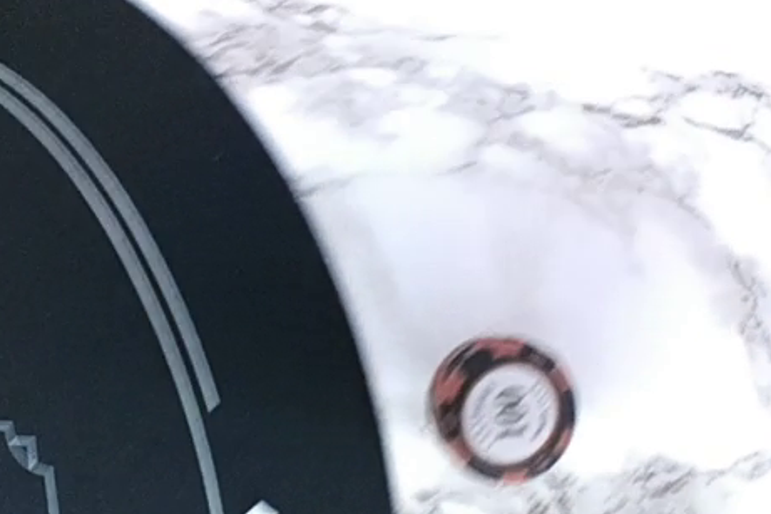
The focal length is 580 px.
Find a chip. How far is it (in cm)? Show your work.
Position in the image: (504, 404)
Edge pixels: (451, 353), (557, 460)
Size in pixels = √((557 - 451)² + (460 - 353)²) = 151 px
Real size ≈ 4.3 cm
Depth = focal length × real size / size in pixels = 580 × 4.3 / 151 = 16.5 cm
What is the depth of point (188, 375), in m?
0.16
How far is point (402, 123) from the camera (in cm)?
16.7
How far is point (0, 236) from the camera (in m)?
0.16
